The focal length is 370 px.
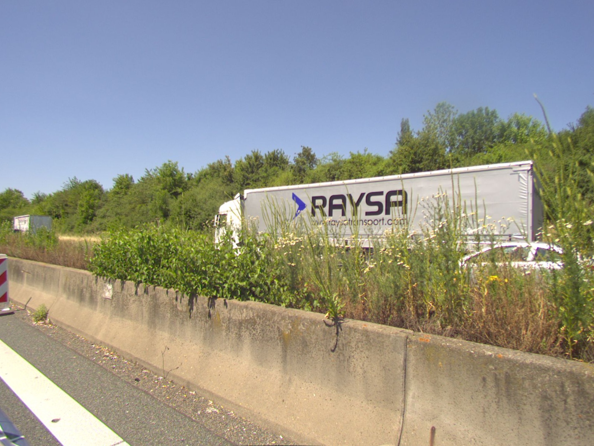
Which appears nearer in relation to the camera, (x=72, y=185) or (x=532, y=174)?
(x=532, y=174)

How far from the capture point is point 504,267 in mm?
2809

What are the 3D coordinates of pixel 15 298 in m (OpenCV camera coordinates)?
(-5.47, 1.42, 6.95)

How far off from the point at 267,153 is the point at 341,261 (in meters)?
38.9

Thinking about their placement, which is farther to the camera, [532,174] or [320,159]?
[320,159]

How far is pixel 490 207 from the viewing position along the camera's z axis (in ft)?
9.17

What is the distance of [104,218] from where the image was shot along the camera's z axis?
5706cm

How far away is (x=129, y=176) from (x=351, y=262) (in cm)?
6577

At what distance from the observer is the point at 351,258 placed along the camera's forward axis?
403 cm

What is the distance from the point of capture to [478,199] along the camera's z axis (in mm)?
2858

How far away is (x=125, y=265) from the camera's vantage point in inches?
189

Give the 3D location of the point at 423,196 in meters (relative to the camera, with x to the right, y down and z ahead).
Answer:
(1.01, -0.21, 3.04)

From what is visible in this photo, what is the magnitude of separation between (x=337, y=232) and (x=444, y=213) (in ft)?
3.25

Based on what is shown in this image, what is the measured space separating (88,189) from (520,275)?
230ft

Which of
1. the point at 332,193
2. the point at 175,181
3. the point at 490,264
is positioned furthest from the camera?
the point at 175,181

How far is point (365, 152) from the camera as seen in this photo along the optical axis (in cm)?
3885

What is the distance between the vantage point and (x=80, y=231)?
2383 inches

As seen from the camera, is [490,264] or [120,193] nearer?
[490,264]

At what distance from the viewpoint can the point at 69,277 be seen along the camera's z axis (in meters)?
5.59

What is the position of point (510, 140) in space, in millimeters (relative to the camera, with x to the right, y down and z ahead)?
(17995, -6771, 32178)

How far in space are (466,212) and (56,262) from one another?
7006mm

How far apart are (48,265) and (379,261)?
606cm

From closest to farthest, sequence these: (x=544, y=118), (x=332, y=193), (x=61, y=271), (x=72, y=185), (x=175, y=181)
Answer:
1. (x=544, y=118)
2. (x=61, y=271)
3. (x=332, y=193)
4. (x=175, y=181)
5. (x=72, y=185)
